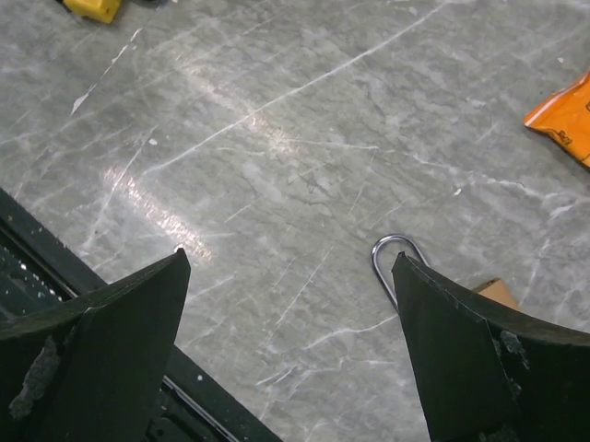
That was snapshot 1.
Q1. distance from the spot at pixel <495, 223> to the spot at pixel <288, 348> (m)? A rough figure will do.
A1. 0.22

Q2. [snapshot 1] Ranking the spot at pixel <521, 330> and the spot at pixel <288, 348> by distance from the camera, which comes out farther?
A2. spot at pixel <288, 348>

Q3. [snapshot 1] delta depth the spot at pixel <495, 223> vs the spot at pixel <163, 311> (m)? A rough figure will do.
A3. 0.20

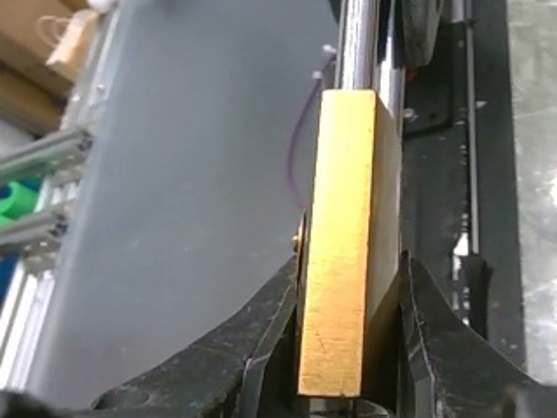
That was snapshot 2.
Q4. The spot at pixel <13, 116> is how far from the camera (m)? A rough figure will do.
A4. 2.53

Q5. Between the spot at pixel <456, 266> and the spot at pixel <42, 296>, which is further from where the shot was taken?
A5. spot at pixel <42, 296>

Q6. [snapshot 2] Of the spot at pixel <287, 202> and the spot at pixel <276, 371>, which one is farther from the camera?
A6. spot at pixel <287, 202>

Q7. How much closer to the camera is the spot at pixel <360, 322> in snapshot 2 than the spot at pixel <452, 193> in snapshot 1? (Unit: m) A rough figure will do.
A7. 0.24

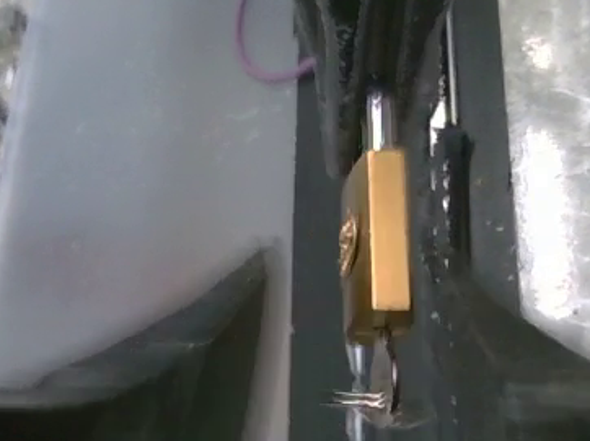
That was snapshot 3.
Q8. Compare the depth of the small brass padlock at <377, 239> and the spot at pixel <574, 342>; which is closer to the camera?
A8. small brass padlock at <377, 239>

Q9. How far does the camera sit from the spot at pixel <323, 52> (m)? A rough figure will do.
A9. 0.15

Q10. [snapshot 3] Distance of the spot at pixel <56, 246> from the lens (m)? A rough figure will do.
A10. 0.62

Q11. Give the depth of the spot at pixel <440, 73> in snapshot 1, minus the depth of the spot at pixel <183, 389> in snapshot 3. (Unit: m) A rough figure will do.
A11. 0.26

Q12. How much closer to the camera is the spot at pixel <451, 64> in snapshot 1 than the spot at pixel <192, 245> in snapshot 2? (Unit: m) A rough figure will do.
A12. 0.37

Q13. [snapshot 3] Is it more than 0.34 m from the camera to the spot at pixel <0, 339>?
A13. yes

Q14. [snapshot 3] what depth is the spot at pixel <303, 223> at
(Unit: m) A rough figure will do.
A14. 0.45

